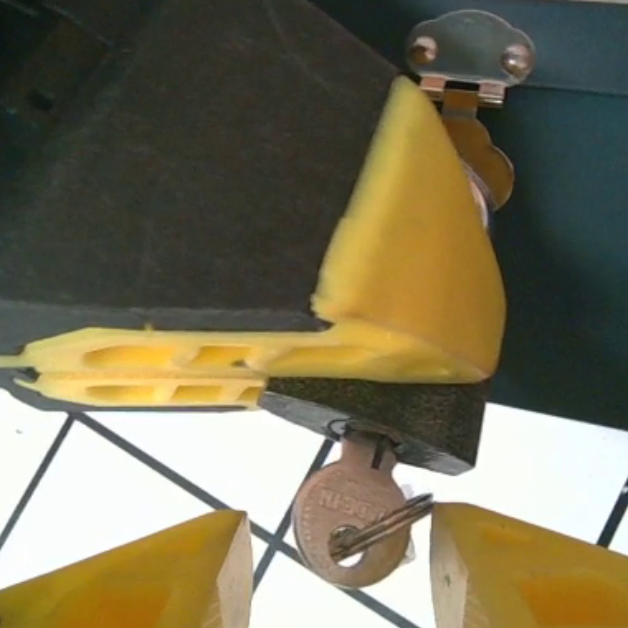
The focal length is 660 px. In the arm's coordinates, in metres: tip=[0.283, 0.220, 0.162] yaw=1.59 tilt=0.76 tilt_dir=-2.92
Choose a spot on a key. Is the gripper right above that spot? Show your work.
Key: pixel (354, 491)
Going straight down, the gripper lands at: (337, 540)
Error right in the image: about 0.004 m
Error up in the image: about 0.006 m
Image right, in the arm's axes = (cos(yaw), sin(yaw)) = (cos(1.59), sin(1.59)) = (-0.019, 1.000)
Image up, in the arm's axes = (-sin(yaw), cos(yaw)) = (-1.000, -0.019)
Move = error right * image right + error up * image up = 0.004 * (-0.019, 1.000) + 0.006 * (-1.000, -0.019) = (-0.006, 0.004) m
Goal = tip + move = (0.283, 0.220) + (-0.006, 0.004) = (0.277, 0.224) m
Distance to move = sqrt((-0.006)^2 + 0.004^2) = 0.007 m
Lined up (within 0.02 m)? 0.007 < 0.02, so yes
